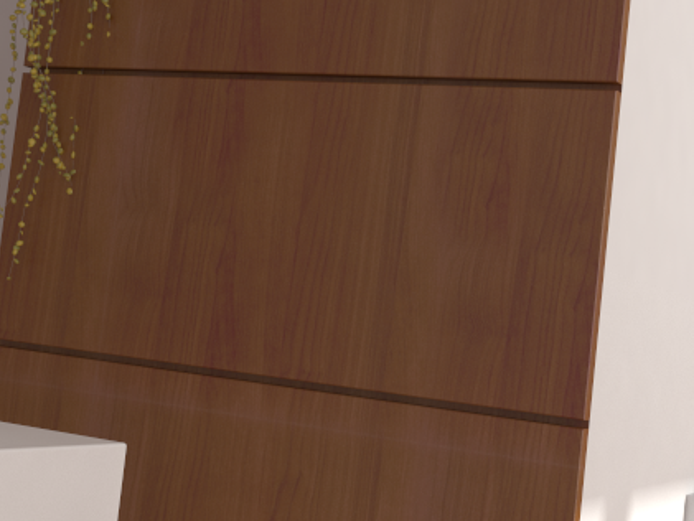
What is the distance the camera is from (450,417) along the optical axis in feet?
5.86

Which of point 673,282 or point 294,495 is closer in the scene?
point 294,495

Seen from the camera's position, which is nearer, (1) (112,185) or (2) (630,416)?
(2) (630,416)

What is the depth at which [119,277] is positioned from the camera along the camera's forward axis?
2027mm

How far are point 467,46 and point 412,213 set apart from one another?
0.72 feet

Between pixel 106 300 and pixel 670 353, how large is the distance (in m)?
0.78

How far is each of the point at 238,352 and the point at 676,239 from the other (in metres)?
0.62

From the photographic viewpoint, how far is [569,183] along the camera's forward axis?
1.74 meters

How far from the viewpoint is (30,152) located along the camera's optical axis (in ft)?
6.71

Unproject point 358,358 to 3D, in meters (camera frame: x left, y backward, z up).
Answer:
(-0.01, -1.85, -0.12)

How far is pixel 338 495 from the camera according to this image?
1.85m

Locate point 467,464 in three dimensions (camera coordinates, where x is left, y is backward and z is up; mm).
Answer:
(-145, -1772, -245)

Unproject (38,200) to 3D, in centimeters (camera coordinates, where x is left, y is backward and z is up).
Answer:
(44, -210, 9)

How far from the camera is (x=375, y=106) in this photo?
1868 mm

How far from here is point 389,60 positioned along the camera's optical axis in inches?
73.4

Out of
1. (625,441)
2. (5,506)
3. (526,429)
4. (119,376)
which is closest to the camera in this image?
(5,506)

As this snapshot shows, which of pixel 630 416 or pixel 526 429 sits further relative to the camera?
pixel 630 416

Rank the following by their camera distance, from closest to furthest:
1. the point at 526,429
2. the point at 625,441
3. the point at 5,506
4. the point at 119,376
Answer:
the point at 5,506, the point at 526,429, the point at 625,441, the point at 119,376

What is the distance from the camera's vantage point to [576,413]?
172cm

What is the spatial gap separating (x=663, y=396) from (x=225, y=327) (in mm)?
609

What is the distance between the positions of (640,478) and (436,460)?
320 mm

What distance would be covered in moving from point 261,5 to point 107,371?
21.4 inches

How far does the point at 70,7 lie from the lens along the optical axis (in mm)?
2107
